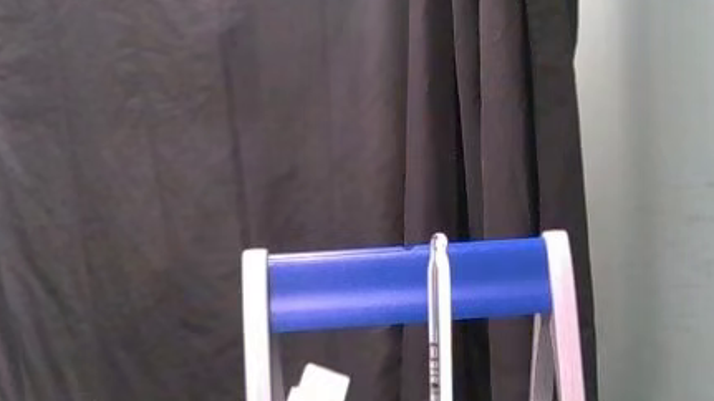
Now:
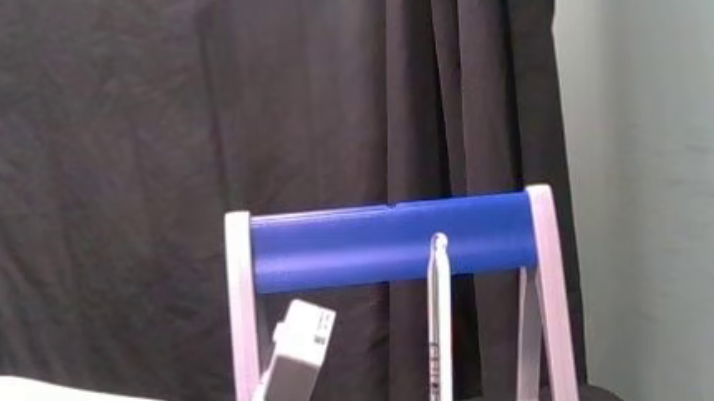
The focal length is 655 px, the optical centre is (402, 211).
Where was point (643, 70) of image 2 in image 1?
[665, 104]
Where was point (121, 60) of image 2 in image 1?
[145, 77]
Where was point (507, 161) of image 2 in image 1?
[525, 195]
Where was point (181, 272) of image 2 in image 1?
[197, 288]
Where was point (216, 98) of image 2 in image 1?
[237, 118]
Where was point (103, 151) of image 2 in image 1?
[124, 166]
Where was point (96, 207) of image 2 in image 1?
[116, 221]
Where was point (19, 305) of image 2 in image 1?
[36, 315]
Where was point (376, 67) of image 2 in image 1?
[397, 92]
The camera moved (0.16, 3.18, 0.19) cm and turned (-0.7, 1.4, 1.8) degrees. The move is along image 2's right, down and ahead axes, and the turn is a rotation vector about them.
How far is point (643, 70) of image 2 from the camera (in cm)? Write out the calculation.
Match in image 1: (665, 104)
Lens distortion: small
With the camera's turn undone = (665, 104) rotated by (0.7, -1.4, -1.8) degrees = (644, 89)
Parallax in y = 89 - 70 = 19 px
Pixels from centre = 89 - 211 = -122 px
Depth = (focal length × move down - pixels from centre × move ahead) / parallax = (655 × 3.18 - (-122) × 0.19) / 19 = (2082.9 - (-23.18)) / 19 = 2106.08 / 19 = 110.8 cm
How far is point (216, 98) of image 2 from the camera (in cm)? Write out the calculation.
Match in image 1: (237, 118)
Lens distortion: small
With the camera's turn undone = (237, 118) rotated by (0.7, -1.4, -1.8) degrees = (217, 115)
Parallax in y = 115 - 98 = 17 px
Pixels from centre = 115 - 211 = -96 px
Depth = (focal length × move down - pixels from centre × move ahead) / parallax = (655 × 3.18 - (-96) × 0.19) / 17 = (2082.9 - (-18.24)) / 17 = 2101.14 / 17 = 123.6 cm
